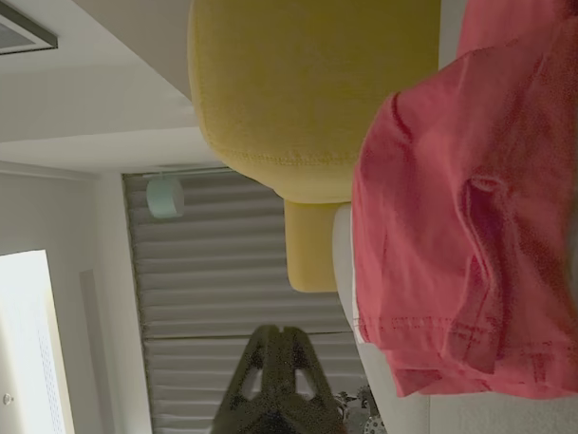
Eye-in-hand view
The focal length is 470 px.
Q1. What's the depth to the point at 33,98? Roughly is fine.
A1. 2.00 m.

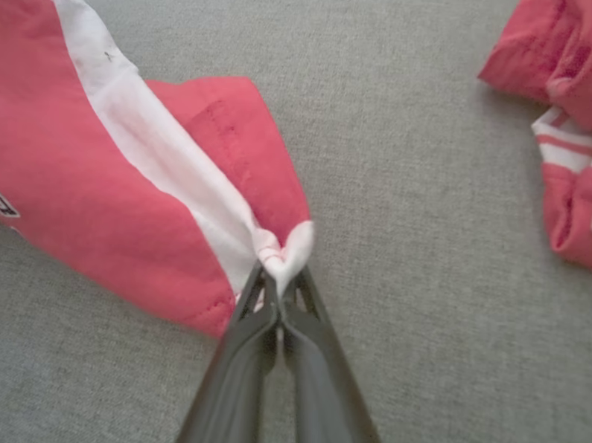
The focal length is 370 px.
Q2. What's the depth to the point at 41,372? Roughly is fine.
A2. 0.11 m.

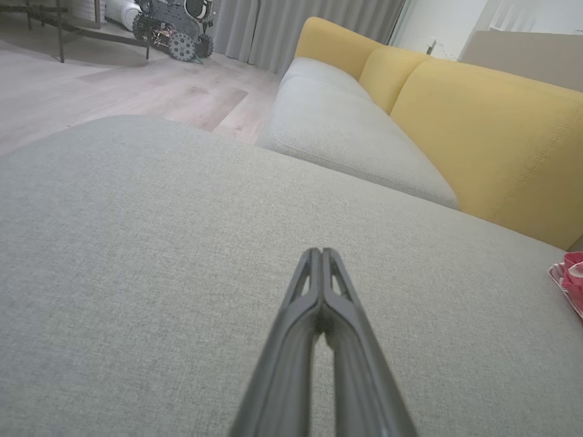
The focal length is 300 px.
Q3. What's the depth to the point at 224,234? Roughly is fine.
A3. 0.30 m.

